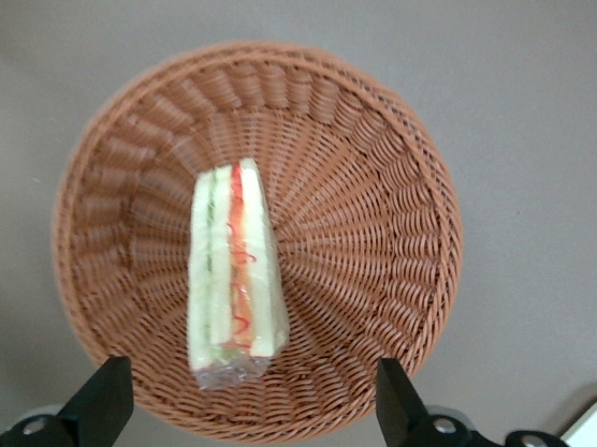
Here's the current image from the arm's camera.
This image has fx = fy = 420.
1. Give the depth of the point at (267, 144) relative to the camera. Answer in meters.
I'd say 0.337 m.
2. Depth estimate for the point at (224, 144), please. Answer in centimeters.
Depth: 33.7 cm.
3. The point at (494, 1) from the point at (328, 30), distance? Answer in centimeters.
Looks like 13.2 cm.
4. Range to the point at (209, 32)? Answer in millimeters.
Its depth is about 332 mm.
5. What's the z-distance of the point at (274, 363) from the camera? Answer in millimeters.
Depth: 350 mm.
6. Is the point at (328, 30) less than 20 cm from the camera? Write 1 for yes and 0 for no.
0
